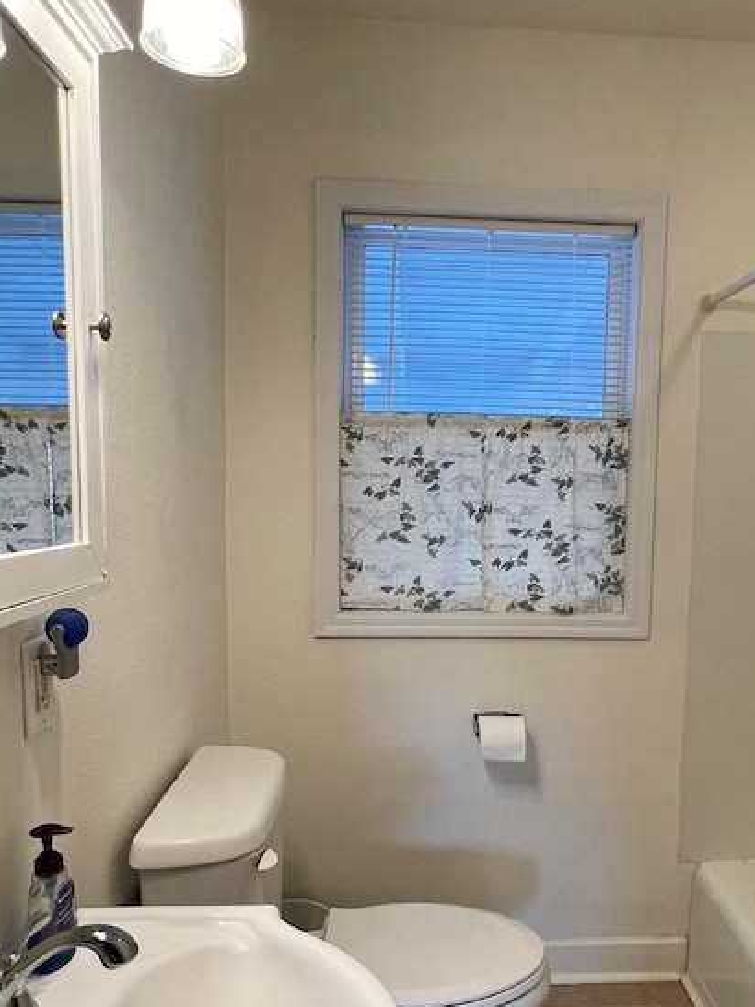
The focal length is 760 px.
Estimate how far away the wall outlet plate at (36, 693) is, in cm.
91.5
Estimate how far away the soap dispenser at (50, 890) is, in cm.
87.1
